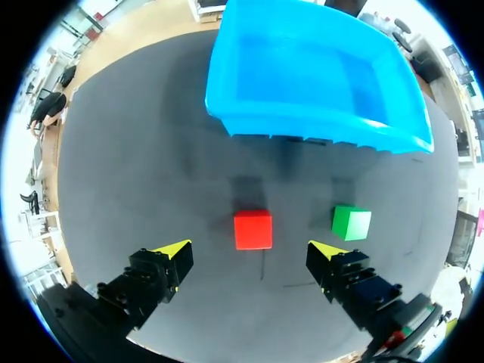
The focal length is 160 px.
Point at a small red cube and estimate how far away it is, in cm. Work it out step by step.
Pixel: (252, 224)
Edges: (234, 230), (271, 230)
Apparent span = 271 - 234 = 37 px
Actual span ~ 3.0 cm
Depth = focal length * actual span / apparent span = 160 * 3.0 / 37 = 13.0 cm
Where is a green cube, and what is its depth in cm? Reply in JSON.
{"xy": [350, 219], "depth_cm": 12.0}
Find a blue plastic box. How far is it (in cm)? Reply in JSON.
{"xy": [301, 69], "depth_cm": 14.0}
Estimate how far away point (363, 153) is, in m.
0.146
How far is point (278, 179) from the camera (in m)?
0.149
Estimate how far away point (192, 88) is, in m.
0.149
